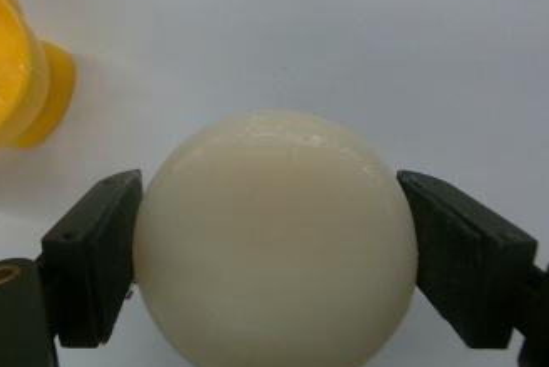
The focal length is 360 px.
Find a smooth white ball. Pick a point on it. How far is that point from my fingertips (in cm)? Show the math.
Where the fingertips would meet: at (267, 202), depth ≈ 11.2 cm
Smooth white ball: at (275, 245), depth ≈ 8.1 cm
Ahead = object depth - fingertip depth = 8.1 - 11.2 = -3.1 cm
Right of the fingertips ≈ -0.1 cm
Down from the fingertips ≈ 0.7 cm
Straight-line distance = √(ahead² + right² + down²) = √((-3.1)² + (-0.1)² + 0.7²) = 3.2 cm
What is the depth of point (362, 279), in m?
0.080
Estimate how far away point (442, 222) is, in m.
0.077
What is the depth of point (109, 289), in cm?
7.5
